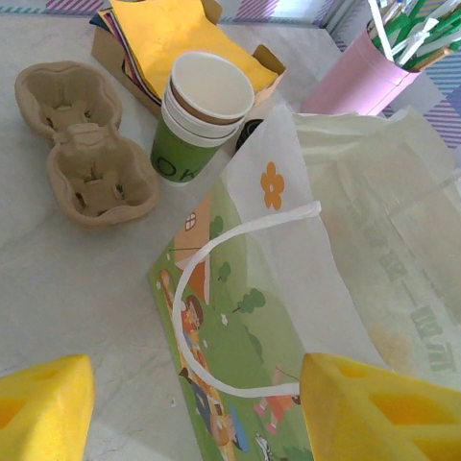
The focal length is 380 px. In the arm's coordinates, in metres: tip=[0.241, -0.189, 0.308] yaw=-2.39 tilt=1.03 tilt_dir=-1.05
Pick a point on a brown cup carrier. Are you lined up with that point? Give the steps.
Brown cup carrier: at (104, 178)
Where the gripper would land, going straight down: (76, 430)
Error right in the image ~ -0.010 m (measured parallel to the ground, though from here the point appears right of the landing spot)
Error up in the image ~ 0.254 m
Image right, in the arm's axes = (cos(yaw), sin(yaw)) = (cos(-2.39), sin(-2.39)) = (-0.731, -0.683)
Image up, in the arm's axes = (-sin(yaw), cos(yaw)) = (0.683, -0.731)
Move = error right * image right + error up * image up = -0.010 * (-0.731, -0.683) + 0.254 * (0.683, -0.731) = (0.181, -0.179) m
Target = tip + move = (0.241, -0.189) + (0.181, -0.179) = (0.422, -0.368) m
Length of the move = sqrt(0.181**2 + (-0.179)**2) = 0.255 m
Lined up (within 0.02 m)? 0.255 >= 0.02, so no
